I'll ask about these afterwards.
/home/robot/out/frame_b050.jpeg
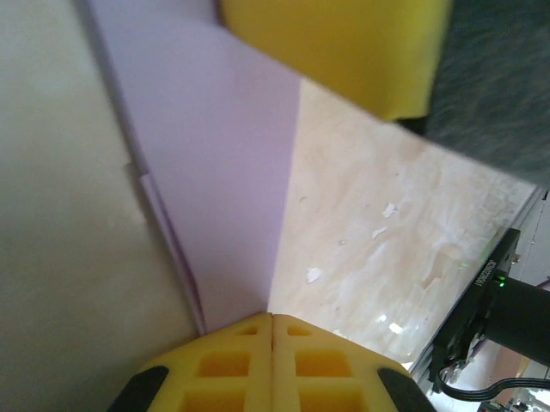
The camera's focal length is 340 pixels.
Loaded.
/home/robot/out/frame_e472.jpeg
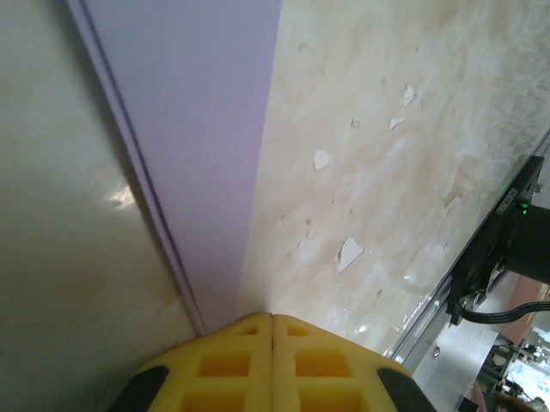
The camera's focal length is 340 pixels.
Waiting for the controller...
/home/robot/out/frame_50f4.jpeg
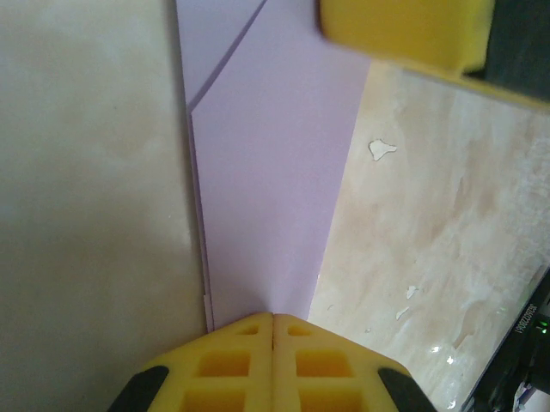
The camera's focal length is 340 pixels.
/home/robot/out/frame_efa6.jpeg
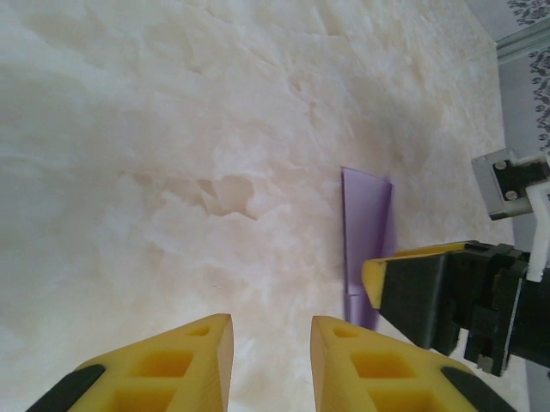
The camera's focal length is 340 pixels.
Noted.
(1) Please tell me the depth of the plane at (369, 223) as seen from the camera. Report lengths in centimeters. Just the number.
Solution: 30
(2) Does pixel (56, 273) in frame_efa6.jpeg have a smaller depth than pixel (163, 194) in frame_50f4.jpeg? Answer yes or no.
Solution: no
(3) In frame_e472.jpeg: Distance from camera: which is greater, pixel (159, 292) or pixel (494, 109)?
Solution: pixel (494, 109)
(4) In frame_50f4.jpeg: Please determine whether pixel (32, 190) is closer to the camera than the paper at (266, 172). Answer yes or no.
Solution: yes
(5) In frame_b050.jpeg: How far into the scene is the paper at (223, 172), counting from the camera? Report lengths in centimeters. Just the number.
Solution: 7
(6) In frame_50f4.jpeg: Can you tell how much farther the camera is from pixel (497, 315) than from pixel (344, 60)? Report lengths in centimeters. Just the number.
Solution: 16
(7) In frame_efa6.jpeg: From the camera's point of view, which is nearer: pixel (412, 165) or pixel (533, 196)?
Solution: pixel (533, 196)
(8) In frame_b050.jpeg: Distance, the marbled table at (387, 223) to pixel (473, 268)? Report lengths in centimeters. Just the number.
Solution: 20
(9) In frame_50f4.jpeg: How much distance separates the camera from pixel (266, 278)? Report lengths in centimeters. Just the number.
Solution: 9
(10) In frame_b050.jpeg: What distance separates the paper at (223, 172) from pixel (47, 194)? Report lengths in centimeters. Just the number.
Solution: 3
